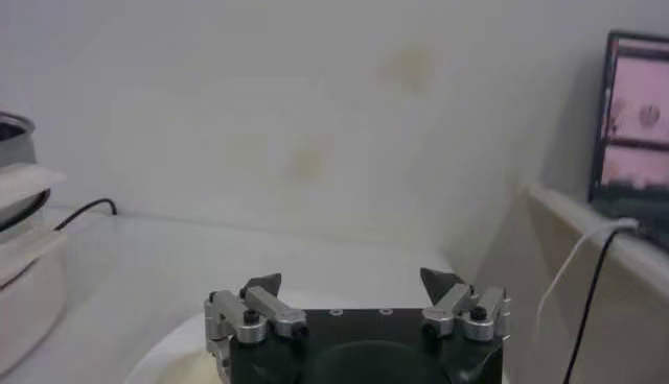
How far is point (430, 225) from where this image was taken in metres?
0.638

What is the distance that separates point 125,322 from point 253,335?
0.376 metres

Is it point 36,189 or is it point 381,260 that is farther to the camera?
point 381,260

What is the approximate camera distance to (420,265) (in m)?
0.660

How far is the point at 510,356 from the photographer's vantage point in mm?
743

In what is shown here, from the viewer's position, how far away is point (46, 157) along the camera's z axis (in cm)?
61.6

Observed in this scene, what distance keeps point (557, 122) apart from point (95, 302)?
2.437 feet

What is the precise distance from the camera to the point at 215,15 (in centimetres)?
51.8

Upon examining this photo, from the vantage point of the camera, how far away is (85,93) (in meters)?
0.565

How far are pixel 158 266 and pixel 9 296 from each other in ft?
0.692

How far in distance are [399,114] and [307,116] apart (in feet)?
0.497

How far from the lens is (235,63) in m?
0.542

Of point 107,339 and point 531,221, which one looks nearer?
point 107,339

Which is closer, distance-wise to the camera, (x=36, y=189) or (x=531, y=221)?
(x=36, y=189)

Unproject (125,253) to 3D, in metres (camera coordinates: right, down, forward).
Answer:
(-0.345, 0.089, 0.558)

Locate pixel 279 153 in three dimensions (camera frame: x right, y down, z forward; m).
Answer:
(-0.099, -0.077, 0.594)

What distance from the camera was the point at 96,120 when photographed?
1.906 feet

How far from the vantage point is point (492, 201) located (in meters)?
0.620

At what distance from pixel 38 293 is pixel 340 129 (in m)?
0.445

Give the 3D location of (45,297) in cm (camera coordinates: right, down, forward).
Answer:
(-32.7, 11.2, 38.2)

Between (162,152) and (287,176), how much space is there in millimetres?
222

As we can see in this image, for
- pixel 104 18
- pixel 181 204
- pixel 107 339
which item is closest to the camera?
pixel 107 339

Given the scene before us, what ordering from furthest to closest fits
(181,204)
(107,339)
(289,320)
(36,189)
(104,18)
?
(181,204) → (104,18) → (107,339) → (36,189) → (289,320)
